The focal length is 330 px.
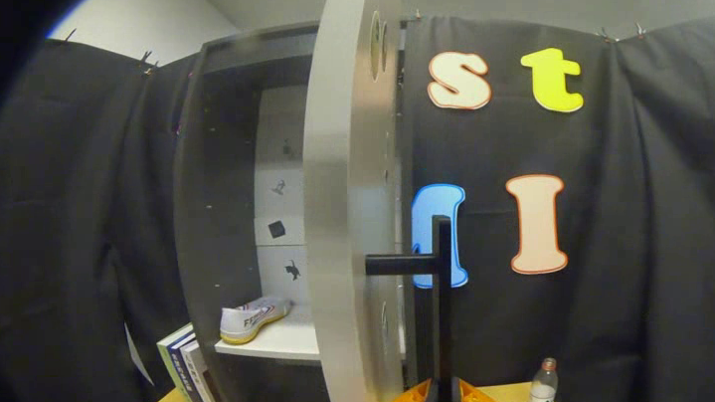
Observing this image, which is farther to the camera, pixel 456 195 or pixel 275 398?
pixel 456 195

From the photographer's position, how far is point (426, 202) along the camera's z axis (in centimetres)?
83.9

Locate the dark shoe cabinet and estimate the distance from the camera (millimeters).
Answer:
(224, 211), 647 millimeters

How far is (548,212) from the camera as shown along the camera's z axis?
756 mm

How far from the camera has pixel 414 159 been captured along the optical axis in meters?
0.854

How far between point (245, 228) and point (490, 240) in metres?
0.619

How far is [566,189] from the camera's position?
0.747 m

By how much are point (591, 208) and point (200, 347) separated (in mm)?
995

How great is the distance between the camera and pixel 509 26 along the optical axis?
825 mm

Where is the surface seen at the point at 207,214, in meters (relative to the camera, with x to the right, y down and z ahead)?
(-0.290, 0.016, 0.579)

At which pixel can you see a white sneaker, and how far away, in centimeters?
[254,318], 57.2 centimeters

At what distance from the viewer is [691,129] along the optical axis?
46.9 cm

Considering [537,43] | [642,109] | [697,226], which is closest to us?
[697,226]

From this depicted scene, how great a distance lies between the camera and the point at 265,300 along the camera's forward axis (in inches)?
28.16

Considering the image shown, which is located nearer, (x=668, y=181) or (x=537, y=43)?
(x=668, y=181)

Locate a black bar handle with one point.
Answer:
[441, 301]

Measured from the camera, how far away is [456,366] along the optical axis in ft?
2.572

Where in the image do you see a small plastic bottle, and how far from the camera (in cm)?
(541, 392), 48.9 cm

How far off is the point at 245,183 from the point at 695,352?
118.5 centimetres

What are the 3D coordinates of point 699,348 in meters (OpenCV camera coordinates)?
(0.761, 0.361, 0.350)

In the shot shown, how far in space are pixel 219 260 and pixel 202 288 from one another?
0.089 metres
